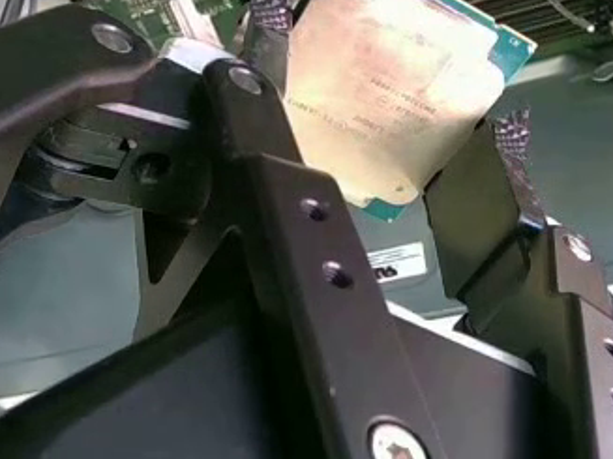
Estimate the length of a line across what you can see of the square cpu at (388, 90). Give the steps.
Physical size ~ 4.2 cm
Opposite edges: (287, 32), (465, 135)
Apparent size = sqrt((465 - 287)**2 + (135 - 32)**2) = 206 px
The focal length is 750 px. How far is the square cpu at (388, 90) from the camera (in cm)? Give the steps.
Distance = focal length * physical size / apparent size = 750 * 4.2 / 206 = 15.3 cm
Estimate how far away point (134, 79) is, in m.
0.10
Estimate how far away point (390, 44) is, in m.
0.14
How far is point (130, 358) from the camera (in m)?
0.07
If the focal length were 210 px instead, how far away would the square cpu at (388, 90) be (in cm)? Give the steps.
Distance = focal length * physical size / apparent size = 210 * 4.2 / 206 = 4.3 cm
